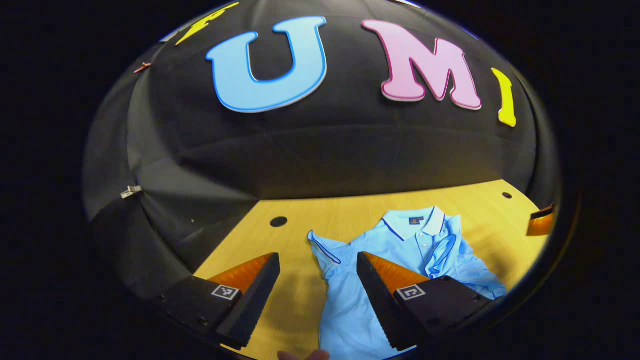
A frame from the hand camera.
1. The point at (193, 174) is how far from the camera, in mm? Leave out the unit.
427
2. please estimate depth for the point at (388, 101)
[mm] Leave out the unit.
298
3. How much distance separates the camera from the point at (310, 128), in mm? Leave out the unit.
356
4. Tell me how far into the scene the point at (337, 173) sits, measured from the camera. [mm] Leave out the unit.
432
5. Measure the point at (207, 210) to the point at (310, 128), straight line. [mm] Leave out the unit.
475
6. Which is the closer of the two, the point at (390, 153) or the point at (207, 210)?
point at (390, 153)
